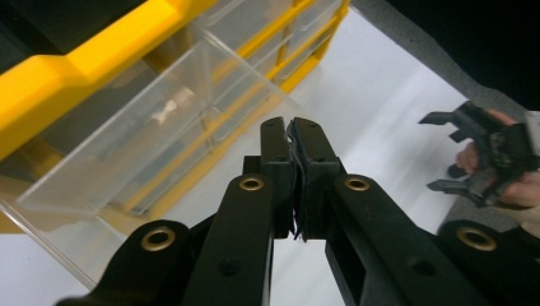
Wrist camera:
<question>As seen in the photo, which lies farther from the camera: the spot at pixel [352, 135] or the spot at pixel [507, 175]?</question>
<answer>the spot at pixel [352, 135]</answer>
<question>Could you check if the spot at pixel [480, 236] is closer to the camera than 0.09 metres? Answer yes or no.</question>
<answer>yes</answer>
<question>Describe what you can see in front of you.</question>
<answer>A yellow-framed unit with clear plastic compartments stands on a white surface, and one clear compartment holds a small pale item. Black jaws reach in from the bottom of the view. On the right, a hand is next to another dark, claw-like device, with a grey floor beyond.</answer>
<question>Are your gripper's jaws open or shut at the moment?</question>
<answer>They are closed, with the tips pressed together.</answer>
<question>Which one is less deep in the scene, the drawer at [145, 147] or the spot at pixel [344, 212]?</question>
<answer>the spot at pixel [344, 212]</answer>
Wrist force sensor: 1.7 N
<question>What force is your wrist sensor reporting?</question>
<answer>1.7 N</answer>
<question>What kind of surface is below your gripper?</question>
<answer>A plain white, flat surface</answer>
